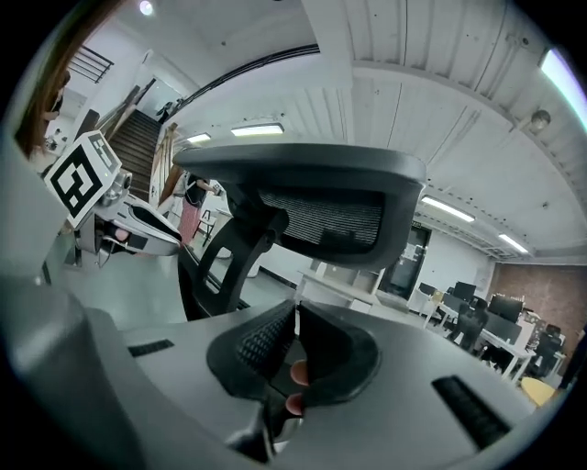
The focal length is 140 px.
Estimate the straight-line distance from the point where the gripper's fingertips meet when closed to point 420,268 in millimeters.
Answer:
5323

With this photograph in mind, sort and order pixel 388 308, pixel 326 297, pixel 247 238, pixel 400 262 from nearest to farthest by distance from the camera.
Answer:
pixel 247 238 < pixel 326 297 < pixel 388 308 < pixel 400 262

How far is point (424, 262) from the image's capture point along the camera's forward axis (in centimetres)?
343.2

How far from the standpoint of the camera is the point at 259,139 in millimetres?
2710

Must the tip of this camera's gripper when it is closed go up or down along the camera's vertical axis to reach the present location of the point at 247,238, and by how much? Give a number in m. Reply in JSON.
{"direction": "up", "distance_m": 0.048}

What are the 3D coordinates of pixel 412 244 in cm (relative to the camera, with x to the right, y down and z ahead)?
(375.8, 36.6, 369.4)

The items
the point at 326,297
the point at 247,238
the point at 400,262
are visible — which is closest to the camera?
the point at 247,238

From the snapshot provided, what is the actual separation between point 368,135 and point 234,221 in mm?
2499

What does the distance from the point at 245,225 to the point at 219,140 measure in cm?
462.0

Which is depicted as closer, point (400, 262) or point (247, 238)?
point (247, 238)

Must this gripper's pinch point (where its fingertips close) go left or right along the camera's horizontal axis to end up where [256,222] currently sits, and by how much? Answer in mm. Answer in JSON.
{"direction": "left", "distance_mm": 35}

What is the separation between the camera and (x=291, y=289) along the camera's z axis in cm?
205.0

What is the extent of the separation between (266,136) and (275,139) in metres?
0.297

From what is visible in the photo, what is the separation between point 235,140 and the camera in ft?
9.889

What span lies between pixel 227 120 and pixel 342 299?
403.7 cm

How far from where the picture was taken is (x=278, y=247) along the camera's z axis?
212.8cm

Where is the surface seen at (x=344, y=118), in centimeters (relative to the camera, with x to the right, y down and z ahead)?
(72.3, -169.5, 165.0)

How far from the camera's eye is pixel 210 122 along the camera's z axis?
251.3cm

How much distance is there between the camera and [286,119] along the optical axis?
6.740ft

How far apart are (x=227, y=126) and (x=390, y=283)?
636.5 centimetres

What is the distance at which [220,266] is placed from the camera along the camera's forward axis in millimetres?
1920

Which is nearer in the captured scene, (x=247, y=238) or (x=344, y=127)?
(x=247, y=238)

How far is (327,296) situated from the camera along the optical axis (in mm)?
1771

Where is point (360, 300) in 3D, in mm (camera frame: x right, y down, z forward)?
(701, 723, 1325)

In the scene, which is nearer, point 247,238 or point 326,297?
point 247,238

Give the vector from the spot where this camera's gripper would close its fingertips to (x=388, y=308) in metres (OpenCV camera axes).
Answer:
(2.518, 1.994, 2.966)

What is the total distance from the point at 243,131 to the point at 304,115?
45.13 inches
